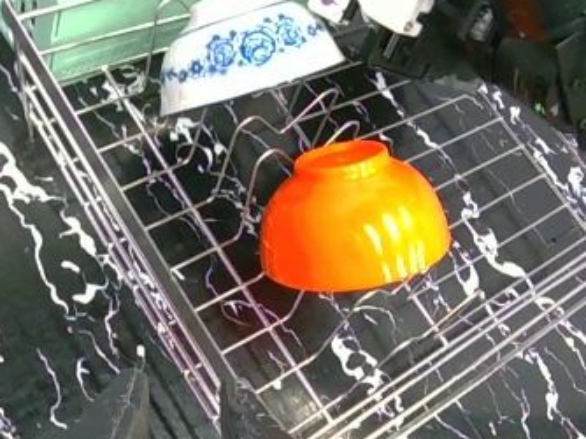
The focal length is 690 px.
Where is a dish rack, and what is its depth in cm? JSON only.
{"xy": [553, 222], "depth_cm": 57.4}
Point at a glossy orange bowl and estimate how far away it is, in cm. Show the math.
Location: (358, 222)
Edge pixels: (264, 215), (444, 215)
Apparent span = 444 - 264 = 180 px
Physical span ≈ 10.1 cm
Depth = focal length * physical span / apparent span = 690 * 10.1 / 180 = 38.7 cm
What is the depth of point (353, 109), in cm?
55.1
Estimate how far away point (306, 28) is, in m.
0.381
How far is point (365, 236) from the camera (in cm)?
36.4
